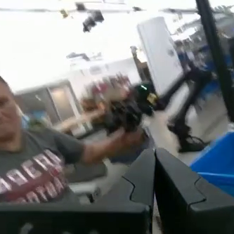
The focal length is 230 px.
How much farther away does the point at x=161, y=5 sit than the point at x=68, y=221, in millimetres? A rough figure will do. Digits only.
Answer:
3859
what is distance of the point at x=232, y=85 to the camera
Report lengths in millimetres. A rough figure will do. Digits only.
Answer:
756
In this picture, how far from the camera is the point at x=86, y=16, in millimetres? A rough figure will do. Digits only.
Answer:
3923
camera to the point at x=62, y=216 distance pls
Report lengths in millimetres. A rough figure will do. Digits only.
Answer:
36
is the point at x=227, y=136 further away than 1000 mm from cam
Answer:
No.
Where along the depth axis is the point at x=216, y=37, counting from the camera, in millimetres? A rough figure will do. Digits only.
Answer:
736
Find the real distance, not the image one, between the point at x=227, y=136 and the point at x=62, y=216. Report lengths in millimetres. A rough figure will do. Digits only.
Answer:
438
